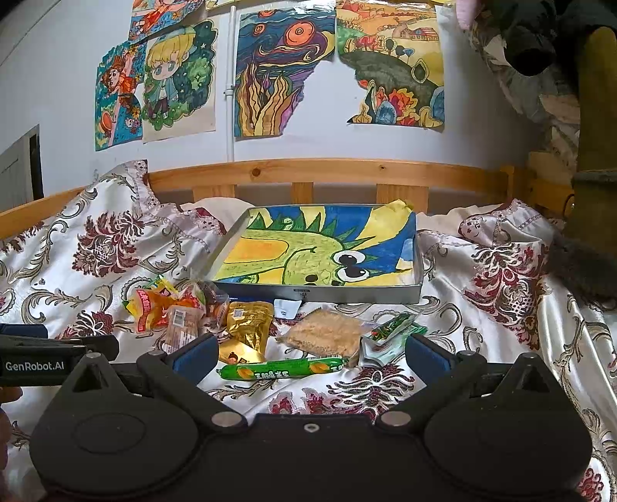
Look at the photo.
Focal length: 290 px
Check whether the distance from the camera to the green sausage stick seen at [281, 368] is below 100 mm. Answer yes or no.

No.

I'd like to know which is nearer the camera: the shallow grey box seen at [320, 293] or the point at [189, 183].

The shallow grey box seen at [320, 293].

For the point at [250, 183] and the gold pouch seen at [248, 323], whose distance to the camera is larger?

The point at [250, 183].

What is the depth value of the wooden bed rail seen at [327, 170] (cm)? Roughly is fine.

60 cm.

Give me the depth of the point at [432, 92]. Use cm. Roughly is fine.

55 cm.

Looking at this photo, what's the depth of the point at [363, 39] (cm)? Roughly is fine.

52 cm.

